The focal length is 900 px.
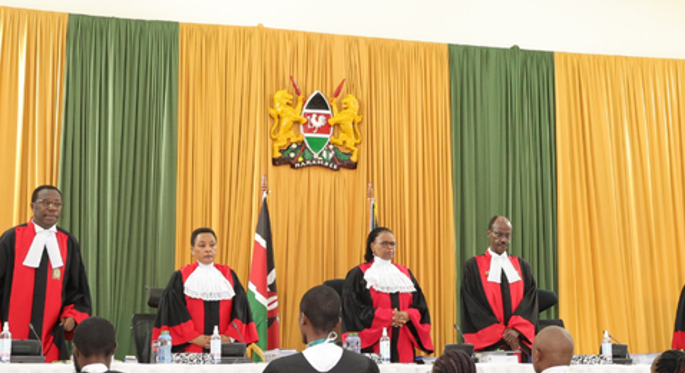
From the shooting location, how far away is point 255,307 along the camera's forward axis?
9.25 m

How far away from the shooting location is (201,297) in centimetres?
729

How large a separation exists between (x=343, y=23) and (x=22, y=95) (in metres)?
3.74

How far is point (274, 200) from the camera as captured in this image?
10.1m

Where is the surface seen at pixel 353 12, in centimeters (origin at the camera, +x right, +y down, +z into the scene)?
(13, -207, 1085)

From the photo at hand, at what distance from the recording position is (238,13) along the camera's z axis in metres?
10.5

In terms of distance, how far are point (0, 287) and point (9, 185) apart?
2657 mm

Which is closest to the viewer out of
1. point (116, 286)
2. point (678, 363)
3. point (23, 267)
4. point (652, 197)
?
point (678, 363)

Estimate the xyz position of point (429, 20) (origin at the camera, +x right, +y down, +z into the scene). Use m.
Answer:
(1.06, -2.02, 11.12)

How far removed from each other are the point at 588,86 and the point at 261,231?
15.2 ft

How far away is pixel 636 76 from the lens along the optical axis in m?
11.5

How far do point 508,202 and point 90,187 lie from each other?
480cm

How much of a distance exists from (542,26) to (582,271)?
3163 mm

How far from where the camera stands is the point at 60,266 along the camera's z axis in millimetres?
7054

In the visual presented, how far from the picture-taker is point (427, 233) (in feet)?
34.0

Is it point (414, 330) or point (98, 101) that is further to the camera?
point (98, 101)

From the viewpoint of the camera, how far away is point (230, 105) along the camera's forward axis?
1008cm

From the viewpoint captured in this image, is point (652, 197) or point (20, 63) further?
point (652, 197)

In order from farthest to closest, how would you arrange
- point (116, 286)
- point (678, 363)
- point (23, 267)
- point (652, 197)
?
point (652, 197)
point (116, 286)
point (23, 267)
point (678, 363)

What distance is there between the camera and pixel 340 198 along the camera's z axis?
33.5 ft

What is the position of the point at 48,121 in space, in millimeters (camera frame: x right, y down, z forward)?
(-3094, -681, 9497)

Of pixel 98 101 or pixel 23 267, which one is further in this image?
pixel 98 101

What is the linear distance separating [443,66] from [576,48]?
6.53ft
